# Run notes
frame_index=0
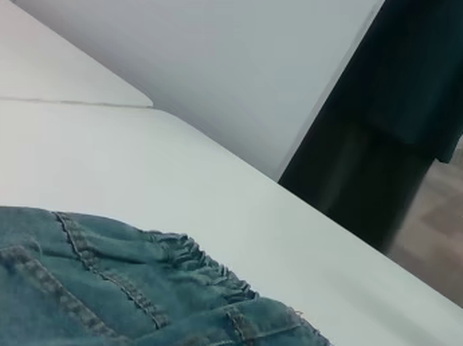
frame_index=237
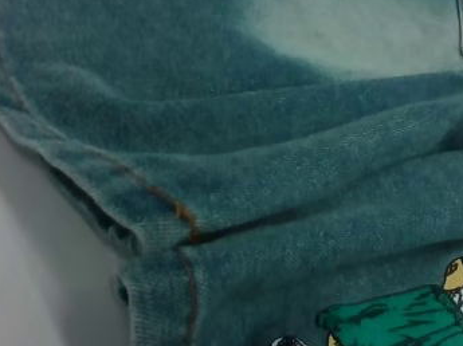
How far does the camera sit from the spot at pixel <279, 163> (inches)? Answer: 8.6
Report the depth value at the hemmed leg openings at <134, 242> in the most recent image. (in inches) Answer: 7.8
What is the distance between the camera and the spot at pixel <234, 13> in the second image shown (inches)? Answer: 12.9
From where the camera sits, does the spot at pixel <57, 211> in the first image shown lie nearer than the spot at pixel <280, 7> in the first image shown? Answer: Yes.
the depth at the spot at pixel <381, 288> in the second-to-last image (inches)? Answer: 27.2
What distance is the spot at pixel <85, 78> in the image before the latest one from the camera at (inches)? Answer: 32.5
